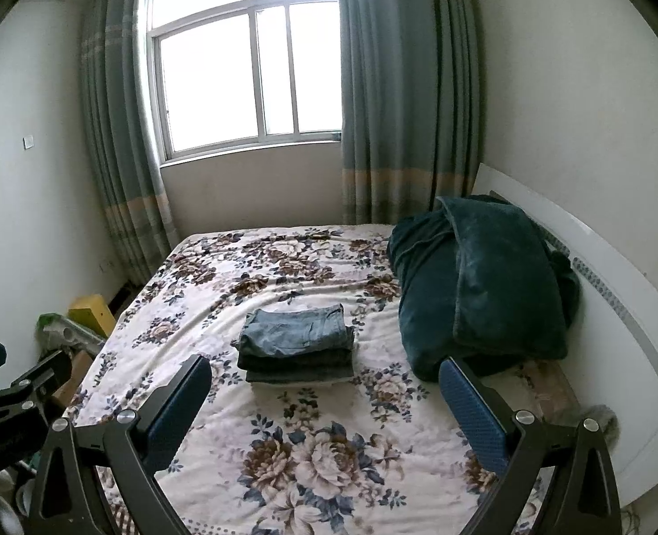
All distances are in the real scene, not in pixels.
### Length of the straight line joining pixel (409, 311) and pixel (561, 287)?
69.9 cm

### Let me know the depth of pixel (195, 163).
178.7 cm

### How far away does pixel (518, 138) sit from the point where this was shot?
120.1 cm

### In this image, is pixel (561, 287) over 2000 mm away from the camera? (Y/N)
N

